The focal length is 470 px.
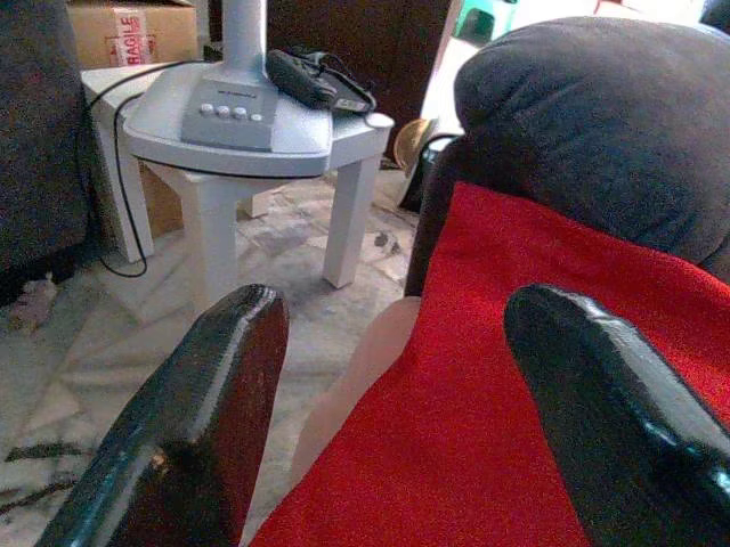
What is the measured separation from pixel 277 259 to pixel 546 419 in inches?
34.60

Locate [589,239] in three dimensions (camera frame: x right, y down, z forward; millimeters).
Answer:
(158, -22, 322)

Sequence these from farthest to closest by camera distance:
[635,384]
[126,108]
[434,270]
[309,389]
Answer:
1. [309,389]
2. [126,108]
3. [434,270]
4. [635,384]

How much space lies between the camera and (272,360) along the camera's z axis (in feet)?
0.297

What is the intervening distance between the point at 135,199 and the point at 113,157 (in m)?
0.095

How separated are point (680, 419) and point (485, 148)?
33.2 cm

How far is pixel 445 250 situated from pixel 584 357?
1.056 ft

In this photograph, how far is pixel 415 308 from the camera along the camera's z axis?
0.414 m

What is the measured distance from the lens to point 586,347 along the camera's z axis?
7.2 centimetres

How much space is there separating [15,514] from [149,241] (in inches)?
18.15

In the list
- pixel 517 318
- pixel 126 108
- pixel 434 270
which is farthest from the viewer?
pixel 126 108

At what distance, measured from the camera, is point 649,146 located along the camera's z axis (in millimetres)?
298

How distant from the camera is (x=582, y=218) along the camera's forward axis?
325 mm

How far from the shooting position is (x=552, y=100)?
0.319 m

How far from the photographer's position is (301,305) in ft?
2.835

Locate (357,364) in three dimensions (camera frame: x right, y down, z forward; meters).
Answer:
(-0.010, 0.101, 0.496)

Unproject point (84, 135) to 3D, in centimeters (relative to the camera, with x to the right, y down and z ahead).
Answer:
(-41.9, -20.2, 67.7)

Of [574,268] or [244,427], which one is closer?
[244,427]

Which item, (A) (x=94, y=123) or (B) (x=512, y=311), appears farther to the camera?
(A) (x=94, y=123)

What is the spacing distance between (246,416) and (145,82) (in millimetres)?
724

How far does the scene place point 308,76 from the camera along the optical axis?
577 millimetres

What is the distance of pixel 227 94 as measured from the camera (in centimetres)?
55.5

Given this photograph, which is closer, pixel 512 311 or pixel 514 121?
pixel 512 311
